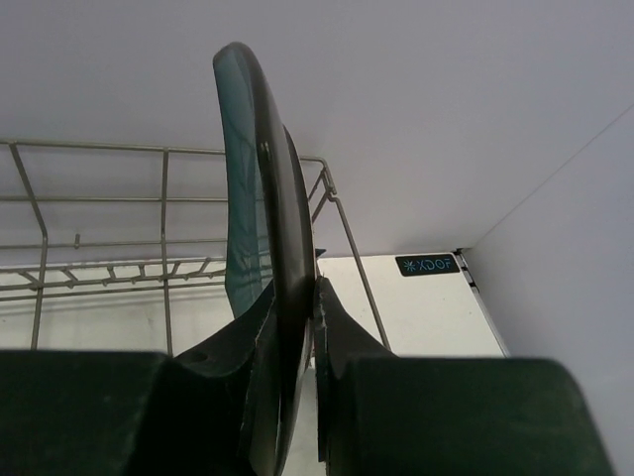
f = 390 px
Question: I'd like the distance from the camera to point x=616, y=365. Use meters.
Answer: Around 0.453 m.

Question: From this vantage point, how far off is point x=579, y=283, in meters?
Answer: Around 0.490 m.

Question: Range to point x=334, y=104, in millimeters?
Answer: Around 335 mm.

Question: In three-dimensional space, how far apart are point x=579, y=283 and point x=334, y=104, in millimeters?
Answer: Around 393 mm.

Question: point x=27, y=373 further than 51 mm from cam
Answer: Nope.

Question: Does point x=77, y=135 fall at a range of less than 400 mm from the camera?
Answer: Yep.

